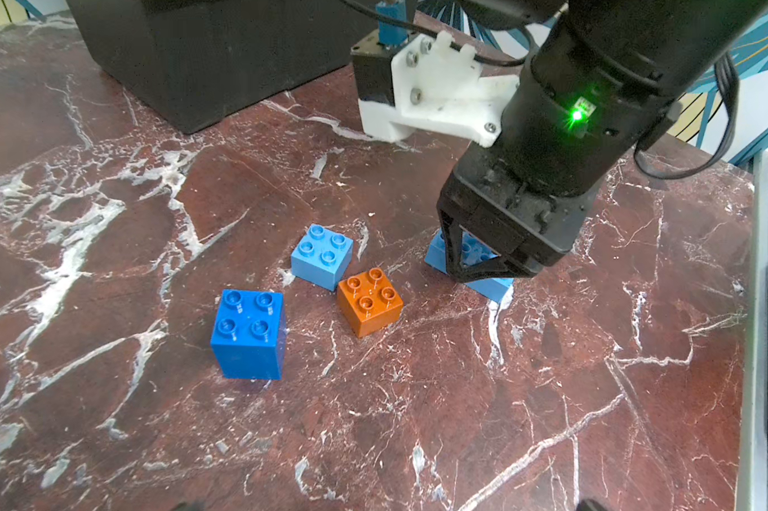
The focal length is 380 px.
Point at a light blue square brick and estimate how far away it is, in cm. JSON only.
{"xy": [322, 254], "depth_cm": 25.1}
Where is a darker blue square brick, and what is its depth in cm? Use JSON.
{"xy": [248, 335], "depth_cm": 19.4}
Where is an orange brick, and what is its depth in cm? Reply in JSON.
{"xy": [369, 299], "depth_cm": 23.8}
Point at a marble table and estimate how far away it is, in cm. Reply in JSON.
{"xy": [20, 211], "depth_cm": 25.7}
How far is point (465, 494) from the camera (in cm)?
20.6
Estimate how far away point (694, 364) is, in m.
0.28
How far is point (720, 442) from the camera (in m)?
0.25
